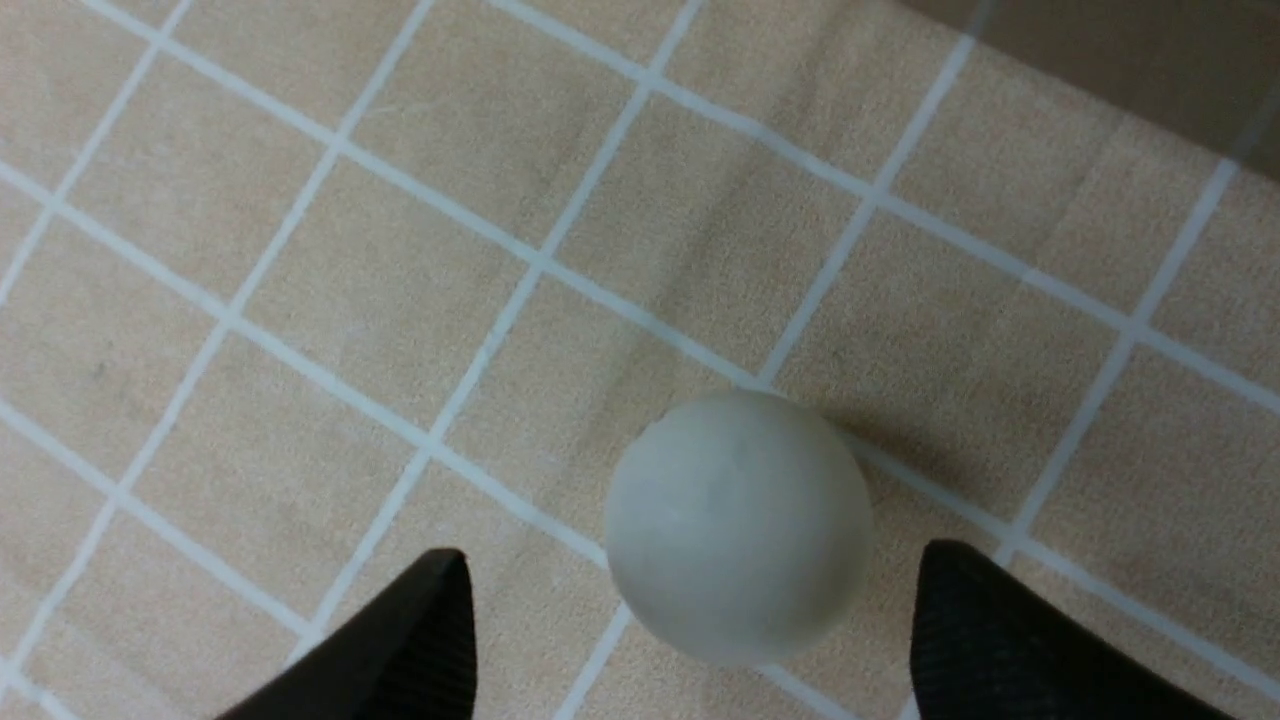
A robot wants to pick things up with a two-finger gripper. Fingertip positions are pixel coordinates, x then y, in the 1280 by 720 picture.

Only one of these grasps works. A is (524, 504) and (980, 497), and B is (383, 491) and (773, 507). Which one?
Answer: A

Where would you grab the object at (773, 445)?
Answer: [[688, 343], [802, 718]]

